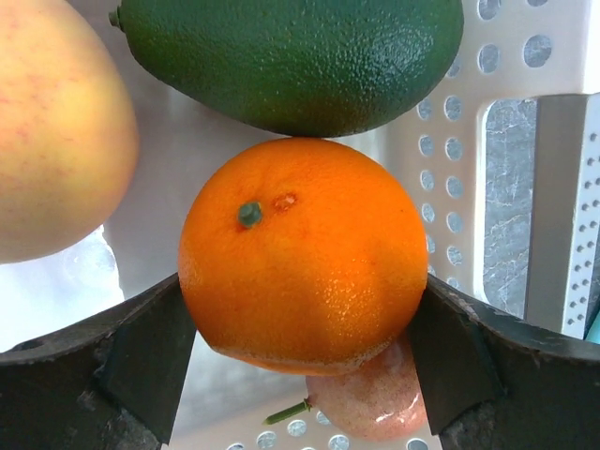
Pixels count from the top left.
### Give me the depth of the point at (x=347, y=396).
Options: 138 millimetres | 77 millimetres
138 millimetres

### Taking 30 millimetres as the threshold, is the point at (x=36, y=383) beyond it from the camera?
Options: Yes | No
Yes

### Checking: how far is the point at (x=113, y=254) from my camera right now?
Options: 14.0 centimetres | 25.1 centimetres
14.0 centimetres

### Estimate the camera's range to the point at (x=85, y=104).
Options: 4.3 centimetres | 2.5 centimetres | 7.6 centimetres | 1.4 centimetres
7.6 centimetres

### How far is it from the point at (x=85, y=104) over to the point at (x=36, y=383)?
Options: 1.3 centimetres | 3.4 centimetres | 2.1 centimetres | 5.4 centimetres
5.4 centimetres

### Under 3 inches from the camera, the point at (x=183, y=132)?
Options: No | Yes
No

